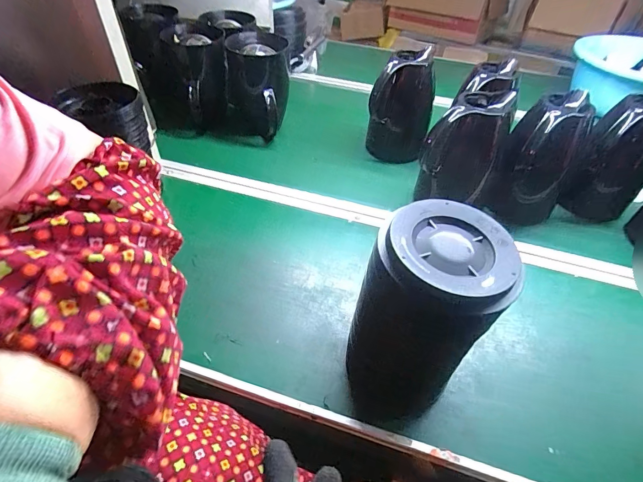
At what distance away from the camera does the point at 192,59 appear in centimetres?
73.7

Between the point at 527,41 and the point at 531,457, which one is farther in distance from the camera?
the point at 527,41

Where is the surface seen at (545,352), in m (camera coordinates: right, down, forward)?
(0.297, 0.148, 0.487)

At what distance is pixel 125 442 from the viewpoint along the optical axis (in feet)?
0.668

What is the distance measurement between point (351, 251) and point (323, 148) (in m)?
0.314

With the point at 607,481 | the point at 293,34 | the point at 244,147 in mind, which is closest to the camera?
the point at 607,481

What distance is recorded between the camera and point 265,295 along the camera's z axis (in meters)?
0.527

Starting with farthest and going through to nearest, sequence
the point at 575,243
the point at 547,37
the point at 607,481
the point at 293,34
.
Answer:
the point at 547,37, the point at 293,34, the point at 575,243, the point at 607,481

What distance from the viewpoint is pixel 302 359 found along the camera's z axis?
0.468 metres

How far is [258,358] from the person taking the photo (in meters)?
0.464

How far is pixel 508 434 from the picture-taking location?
0.416 metres

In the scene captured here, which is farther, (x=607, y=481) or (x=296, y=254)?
(x=296, y=254)

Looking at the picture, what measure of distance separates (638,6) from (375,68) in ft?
5.487

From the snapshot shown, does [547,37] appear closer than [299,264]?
No

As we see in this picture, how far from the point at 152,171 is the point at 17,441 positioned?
0.209 meters

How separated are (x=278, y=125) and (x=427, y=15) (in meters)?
1.360

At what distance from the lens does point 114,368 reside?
0.176 meters

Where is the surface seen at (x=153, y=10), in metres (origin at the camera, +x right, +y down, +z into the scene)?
(-0.342, -0.471, 0.750)

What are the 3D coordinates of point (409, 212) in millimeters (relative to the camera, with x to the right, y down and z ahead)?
(81, -26, 340)

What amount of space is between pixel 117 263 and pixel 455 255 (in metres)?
0.252

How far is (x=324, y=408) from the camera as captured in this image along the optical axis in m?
0.423

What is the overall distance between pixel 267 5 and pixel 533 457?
3.349ft

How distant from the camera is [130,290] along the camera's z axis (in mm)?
199
